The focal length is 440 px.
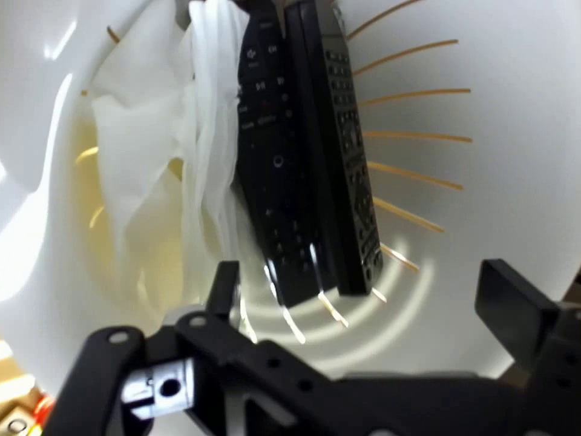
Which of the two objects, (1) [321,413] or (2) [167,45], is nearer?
(1) [321,413]

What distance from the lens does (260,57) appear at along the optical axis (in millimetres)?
235

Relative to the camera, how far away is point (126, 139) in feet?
0.656

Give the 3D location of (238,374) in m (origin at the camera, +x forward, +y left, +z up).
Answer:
(0.090, 0.011, -0.032)

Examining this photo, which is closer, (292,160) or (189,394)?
(189,394)

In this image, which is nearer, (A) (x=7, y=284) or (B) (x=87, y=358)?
(B) (x=87, y=358)

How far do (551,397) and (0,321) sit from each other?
162mm

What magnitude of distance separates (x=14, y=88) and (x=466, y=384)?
0.561ft

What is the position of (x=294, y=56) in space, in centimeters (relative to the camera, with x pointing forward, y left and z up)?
(23.7, -0.2, 8.6)

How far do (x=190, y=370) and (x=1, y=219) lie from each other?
0.314ft

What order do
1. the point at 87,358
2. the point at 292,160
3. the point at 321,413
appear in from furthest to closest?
the point at 292,160
the point at 87,358
the point at 321,413

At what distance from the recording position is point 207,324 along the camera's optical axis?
113 millimetres

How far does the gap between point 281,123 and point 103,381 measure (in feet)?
0.583

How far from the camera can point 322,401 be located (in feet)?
0.261

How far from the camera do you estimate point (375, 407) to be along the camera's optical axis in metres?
0.077

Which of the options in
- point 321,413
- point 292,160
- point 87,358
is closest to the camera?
point 321,413

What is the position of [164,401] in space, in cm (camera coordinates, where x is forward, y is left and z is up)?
(11.3, 3.2, -4.7)

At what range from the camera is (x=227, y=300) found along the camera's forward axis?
0.417ft

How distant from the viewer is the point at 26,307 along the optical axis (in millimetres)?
157

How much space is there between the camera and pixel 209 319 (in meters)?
0.115

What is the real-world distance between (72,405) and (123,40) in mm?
167

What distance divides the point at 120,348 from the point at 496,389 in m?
0.083

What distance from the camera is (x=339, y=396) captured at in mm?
80
